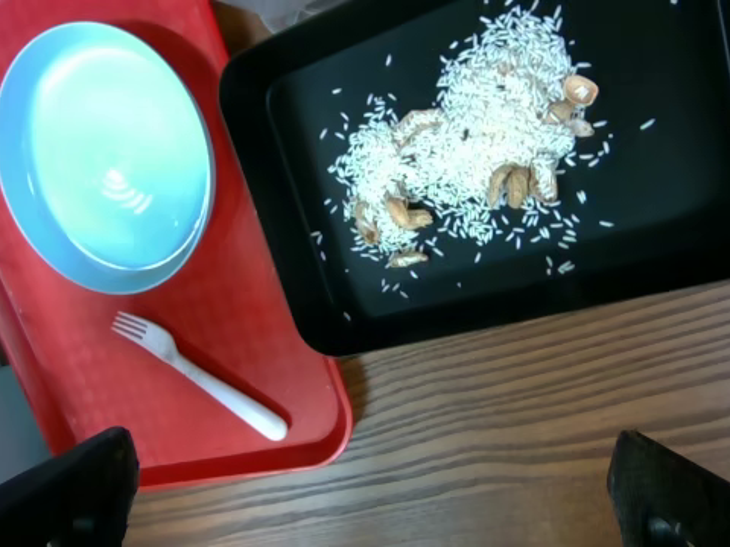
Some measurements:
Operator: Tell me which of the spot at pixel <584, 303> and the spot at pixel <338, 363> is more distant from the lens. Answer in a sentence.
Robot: Looking at the spot at pixel <584, 303> and the spot at pixel <338, 363>, the one further back is the spot at pixel <338, 363>.
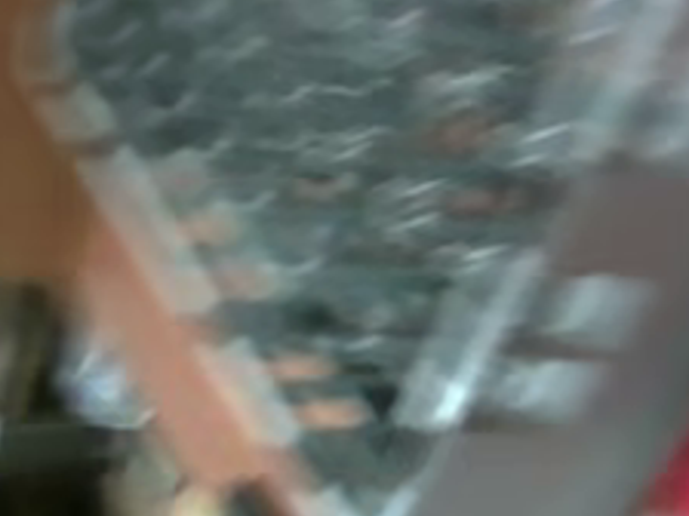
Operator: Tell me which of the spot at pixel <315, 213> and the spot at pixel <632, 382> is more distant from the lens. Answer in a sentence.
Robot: Looking at the spot at pixel <315, 213> and the spot at pixel <632, 382>, the one further back is the spot at pixel <315, 213>.
